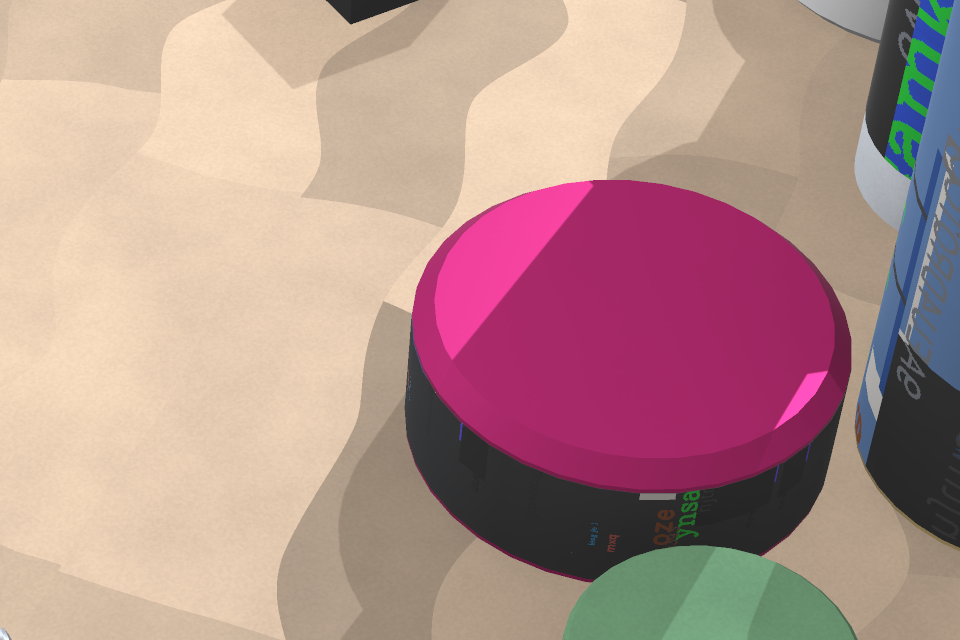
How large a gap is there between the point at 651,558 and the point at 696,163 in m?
0.147

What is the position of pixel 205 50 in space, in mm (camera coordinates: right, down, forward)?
(-63, -62, 620)

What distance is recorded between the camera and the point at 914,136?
1.885 feet

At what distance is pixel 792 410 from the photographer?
500 millimetres

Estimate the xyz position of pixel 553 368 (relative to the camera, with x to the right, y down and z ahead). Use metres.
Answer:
(0.014, 0.009, 0.503)

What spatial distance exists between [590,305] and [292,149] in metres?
0.108

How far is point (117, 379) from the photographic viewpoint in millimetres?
542

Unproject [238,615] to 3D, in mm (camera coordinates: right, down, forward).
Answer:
(-45, 55, 500)

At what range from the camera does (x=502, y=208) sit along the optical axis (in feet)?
1.755

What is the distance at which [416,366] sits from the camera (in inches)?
20.18

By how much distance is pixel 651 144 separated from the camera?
1.993 ft

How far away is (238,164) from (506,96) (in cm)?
6.6

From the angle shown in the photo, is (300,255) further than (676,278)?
Yes

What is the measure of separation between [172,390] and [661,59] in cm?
15.6

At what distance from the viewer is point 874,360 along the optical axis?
524mm

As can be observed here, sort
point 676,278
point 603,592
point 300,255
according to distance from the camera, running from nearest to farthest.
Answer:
1. point 603,592
2. point 676,278
3. point 300,255

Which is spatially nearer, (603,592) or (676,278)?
(603,592)

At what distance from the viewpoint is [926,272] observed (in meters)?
0.492

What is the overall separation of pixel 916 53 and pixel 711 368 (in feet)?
0.324

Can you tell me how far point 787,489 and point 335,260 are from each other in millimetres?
119

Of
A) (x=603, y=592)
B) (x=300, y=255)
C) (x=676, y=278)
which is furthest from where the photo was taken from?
(x=300, y=255)

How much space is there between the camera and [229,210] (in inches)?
22.88
